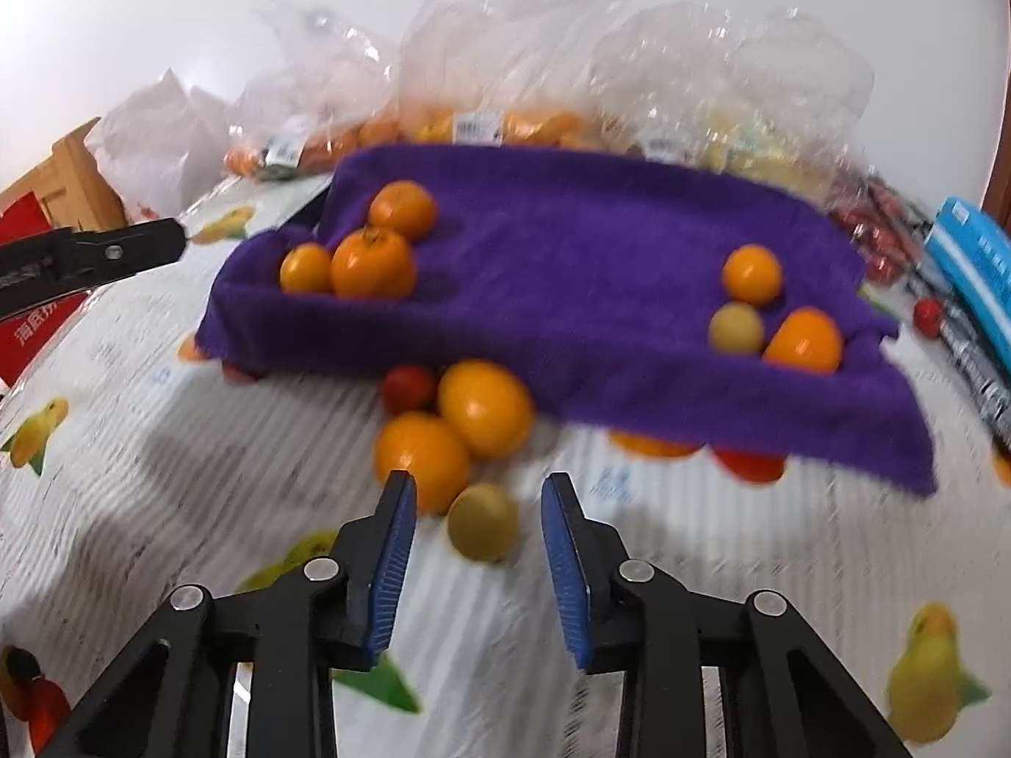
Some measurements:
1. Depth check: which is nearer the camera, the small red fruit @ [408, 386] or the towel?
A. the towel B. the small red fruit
B
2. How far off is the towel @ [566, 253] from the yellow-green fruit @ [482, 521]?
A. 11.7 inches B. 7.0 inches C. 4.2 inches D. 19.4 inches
B
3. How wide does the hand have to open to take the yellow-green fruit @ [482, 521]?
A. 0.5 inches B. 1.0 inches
B
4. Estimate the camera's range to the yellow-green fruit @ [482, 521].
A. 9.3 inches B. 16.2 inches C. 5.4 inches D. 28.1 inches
C
